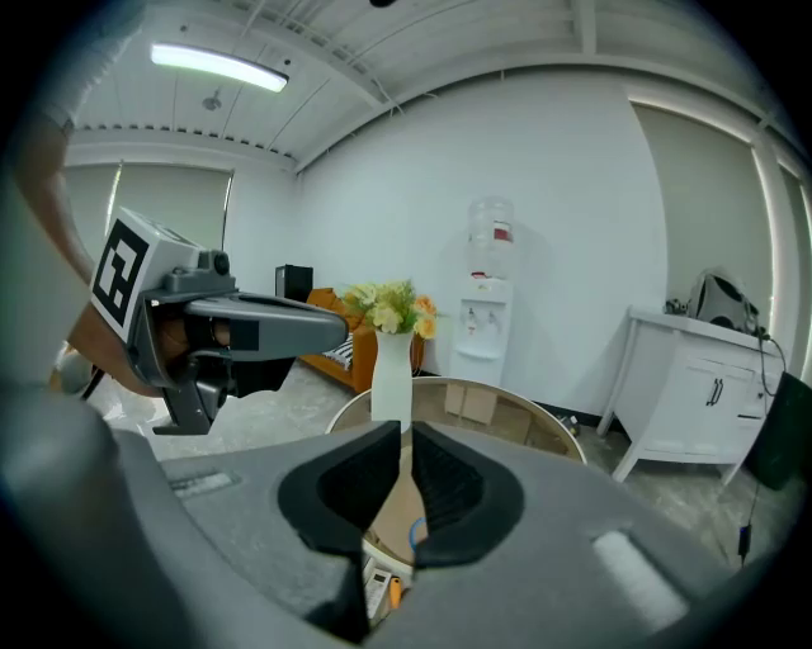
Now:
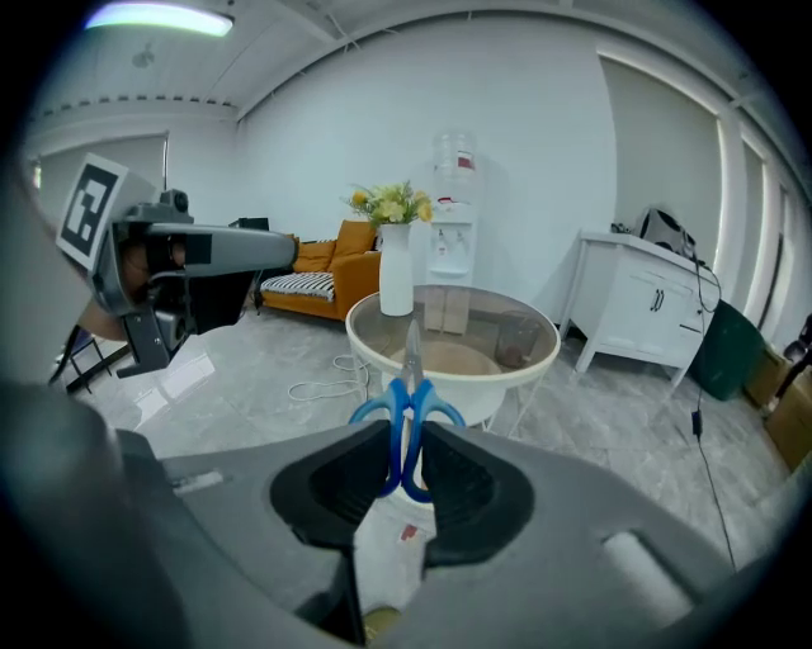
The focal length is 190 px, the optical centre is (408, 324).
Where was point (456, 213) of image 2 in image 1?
[489, 291]
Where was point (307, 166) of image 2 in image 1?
[352, 227]
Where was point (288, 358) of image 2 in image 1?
[295, 416]
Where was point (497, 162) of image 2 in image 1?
[537, 232]
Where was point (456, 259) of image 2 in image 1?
[487, 340]
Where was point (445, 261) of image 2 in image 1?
[474, 342]
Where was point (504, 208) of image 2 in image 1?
[544, 283]
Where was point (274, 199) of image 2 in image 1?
[324, 254]
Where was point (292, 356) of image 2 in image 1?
[299, 416]
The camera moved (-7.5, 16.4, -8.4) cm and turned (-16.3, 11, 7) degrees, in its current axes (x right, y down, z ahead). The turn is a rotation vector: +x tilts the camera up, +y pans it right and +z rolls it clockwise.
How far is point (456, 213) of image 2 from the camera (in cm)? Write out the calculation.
In image 1: (489, 291)
Lens distortion: too large to triangulate
Estimated depth ≈ 101.2 cm
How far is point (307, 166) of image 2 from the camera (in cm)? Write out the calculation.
In image 1: (352, 227)
Lens distortion: too large to triangulate
Estimated depth ≈ 151.1 cm
